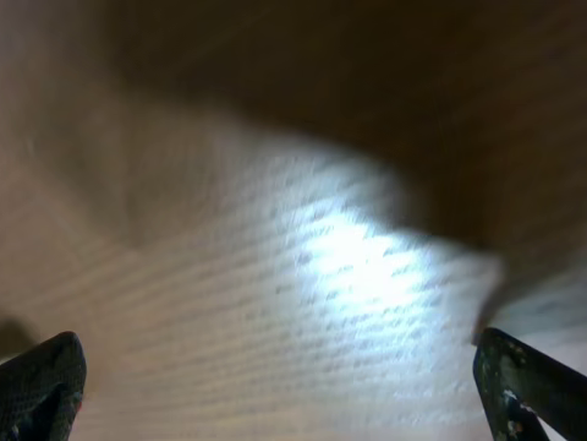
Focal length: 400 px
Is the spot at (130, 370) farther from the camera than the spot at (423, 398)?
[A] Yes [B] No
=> A
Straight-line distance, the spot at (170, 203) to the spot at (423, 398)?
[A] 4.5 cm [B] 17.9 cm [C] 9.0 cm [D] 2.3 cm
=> C
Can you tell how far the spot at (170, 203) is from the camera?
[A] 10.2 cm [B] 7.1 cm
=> A
